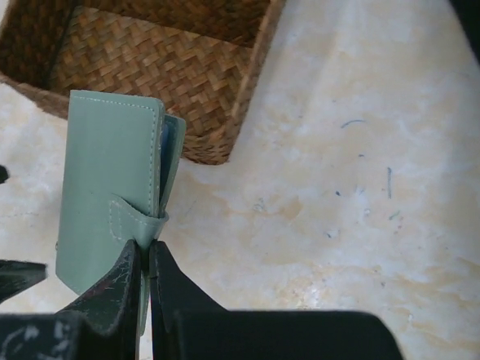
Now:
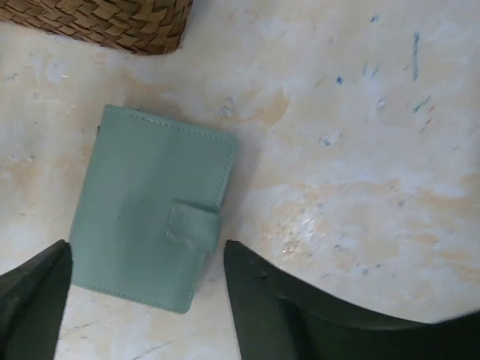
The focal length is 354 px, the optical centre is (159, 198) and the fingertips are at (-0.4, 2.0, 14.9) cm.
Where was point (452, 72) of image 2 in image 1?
[414, 195]
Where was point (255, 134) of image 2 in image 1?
[278, 225]
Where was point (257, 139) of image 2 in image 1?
[280, 228]
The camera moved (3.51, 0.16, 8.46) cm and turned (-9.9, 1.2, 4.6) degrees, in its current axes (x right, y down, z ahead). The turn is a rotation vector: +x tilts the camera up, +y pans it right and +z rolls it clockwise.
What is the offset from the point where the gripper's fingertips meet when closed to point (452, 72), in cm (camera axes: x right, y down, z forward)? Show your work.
Match in image 1: (414, 195)
Lens distortion: small
Without the rotation = (414, 195) rotated by (9.9, -1.2, -4.6) degrees = (405, 113)
Disparity in x = 405 - 452 = -47 px
Pixels from centre = 405 - 159 = 246 px
Depth = (focal length * move right - pixels from centre * move ahead) / disparity = (354 * 3.51 - 246 * 8.46) / (-47) = (1242.54 - 2081.16) / (-47) = -838.62 / (-47) = 17.8 cm
Right of the camera ~ 15.0 cm
Down from the camera ~ -6.5 cm
From the fingertips = (right, down, depth) - fingertips = (15.0, -6.5, 17.8) - (-0.4, 2.0, 14.9) = (15.4, -8.5, 2.9) cm
If I closed now, would that point be between the fingertips? no
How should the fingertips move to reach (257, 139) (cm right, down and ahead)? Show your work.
Match in image 1: (280, 228)
Lens distortion: small, but there's too little parallax to triangulate reliably
Estimated depth ~ 20.4 cm
Right of the camera = (x - centre x) * depth / focal length = (257 - 159) * 20.4 / 354 = 5.6 cm
Down from the camera = (y - centre y) * depth / focal length = (139 - 198) * 20.4 / 354 = -3.4 cm
From the fingertips = (right, down, depth) - fingertips = (5.6, -3.4, 20.4) - (-0.4, 2.0, 14.9) = (6.0, -5.4, 5.5) cm
If I closed now, would that point be between the fingertips? no
